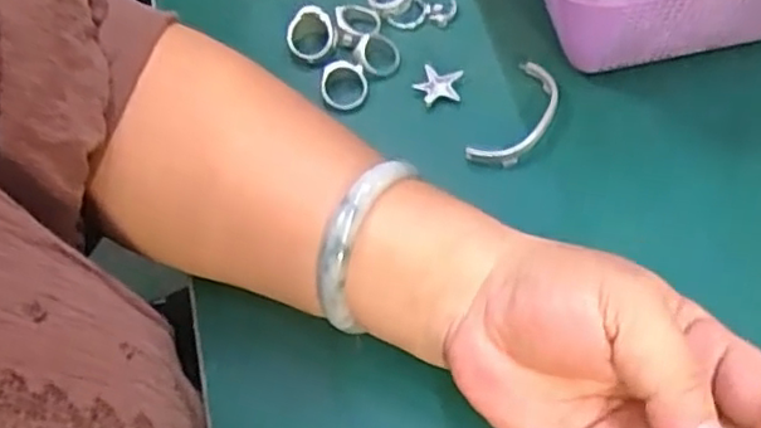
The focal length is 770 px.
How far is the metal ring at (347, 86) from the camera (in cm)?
38.1
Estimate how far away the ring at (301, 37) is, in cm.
39.8
